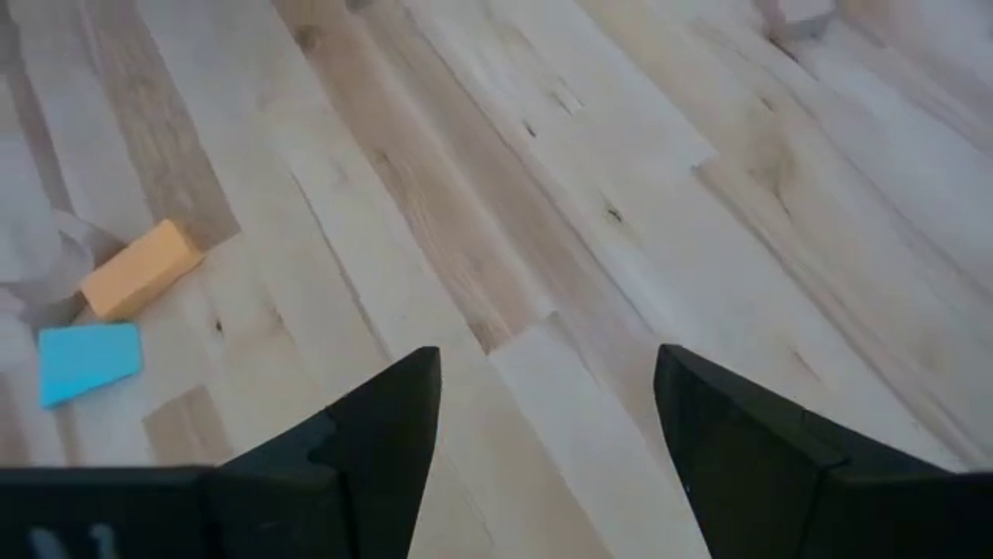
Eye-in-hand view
Q1. Would a sideways shift to the camera's left take the gripper toward or away from the orange block @ (160, 256)?
A1. Toward.

Q2. Which side of the image has the orange block @ (160, 256) in it, right or left?
A2. Left.

